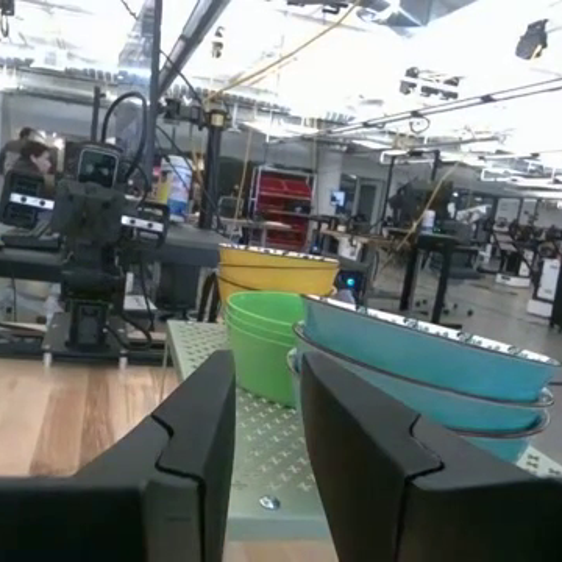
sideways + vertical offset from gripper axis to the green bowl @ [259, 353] right: 17 millimeters / down: 104 millimeters
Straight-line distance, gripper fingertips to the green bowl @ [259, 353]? about 228 millimeters
